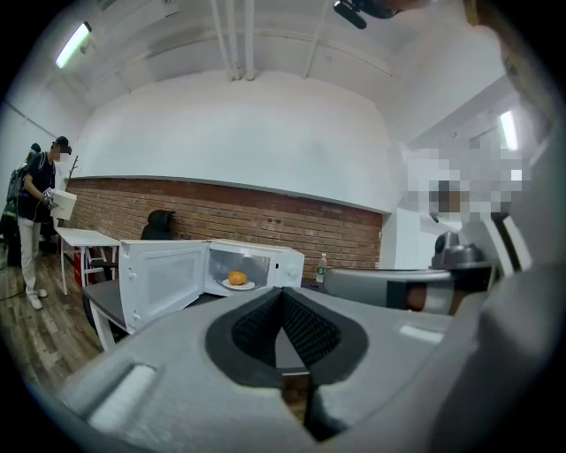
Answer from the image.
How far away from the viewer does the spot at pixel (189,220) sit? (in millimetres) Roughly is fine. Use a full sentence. Seen from the camera, the spot at pixel (189,220) lies at a depth of 1012 mm.
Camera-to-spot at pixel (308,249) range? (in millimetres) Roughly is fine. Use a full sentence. The spot at pixel (308,249) appears at a camera distance of 1111 mm.
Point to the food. (237,280)
